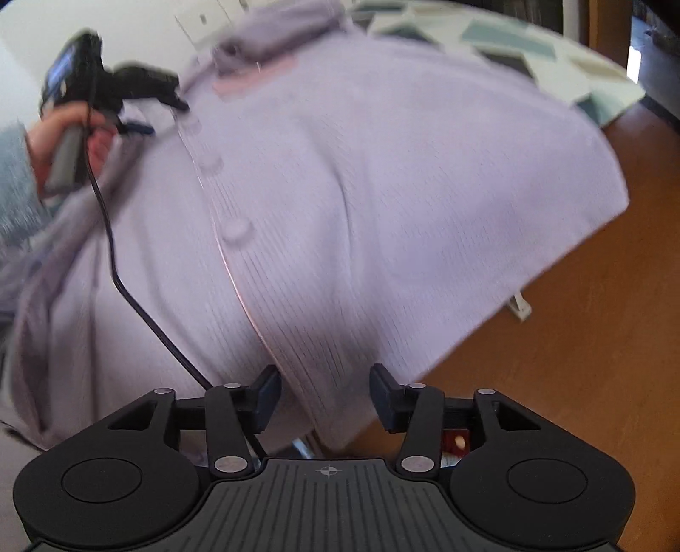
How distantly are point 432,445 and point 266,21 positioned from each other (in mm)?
441

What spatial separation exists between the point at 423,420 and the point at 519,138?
0.675ft

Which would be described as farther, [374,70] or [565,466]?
[374,70]

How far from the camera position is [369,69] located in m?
0.258

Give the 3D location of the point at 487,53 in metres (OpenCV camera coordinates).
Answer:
(0.185, -0.274, 0.251)

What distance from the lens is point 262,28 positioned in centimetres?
28.9

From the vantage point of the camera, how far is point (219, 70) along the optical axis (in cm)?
35.4

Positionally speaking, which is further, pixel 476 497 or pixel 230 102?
pixel 230 102

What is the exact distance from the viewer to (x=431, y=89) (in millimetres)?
222

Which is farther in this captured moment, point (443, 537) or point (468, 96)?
point (468, 96)

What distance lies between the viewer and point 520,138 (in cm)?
17.4

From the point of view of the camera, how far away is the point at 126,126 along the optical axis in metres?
0.302

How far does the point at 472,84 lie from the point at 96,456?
1.060 feet

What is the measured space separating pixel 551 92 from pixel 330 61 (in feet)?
0.765

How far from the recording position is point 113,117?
0.241 meters

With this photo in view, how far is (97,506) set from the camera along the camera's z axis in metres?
0.035

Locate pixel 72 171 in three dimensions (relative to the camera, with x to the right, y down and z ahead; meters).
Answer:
(-0.221, -0.109, 0.203)

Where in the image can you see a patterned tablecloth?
(531,47)
